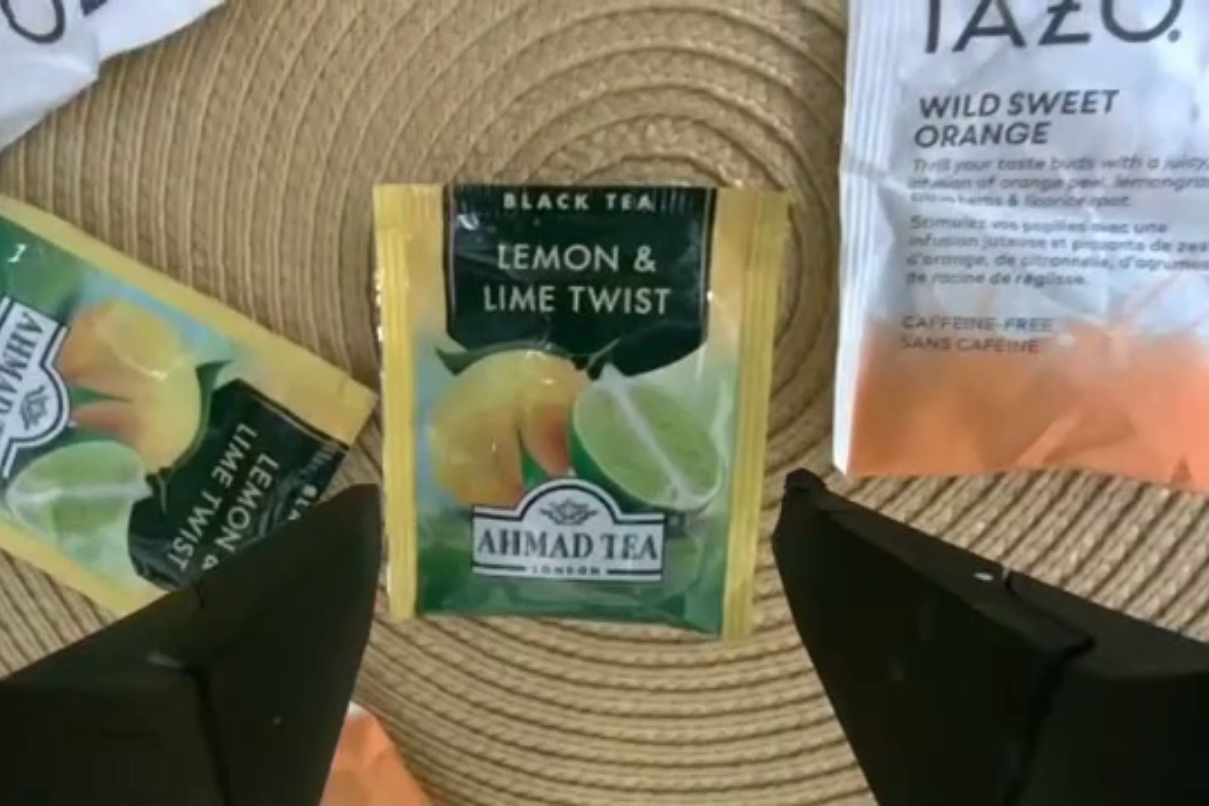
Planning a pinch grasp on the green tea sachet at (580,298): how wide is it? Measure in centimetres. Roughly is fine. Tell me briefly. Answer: Edge to edge, the green tea sachet at (580,298) spans 7 cm.
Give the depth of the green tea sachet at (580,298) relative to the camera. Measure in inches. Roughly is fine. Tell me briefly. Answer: The green tea sachet at (580,298) lies at roughly 5 in from the camera.
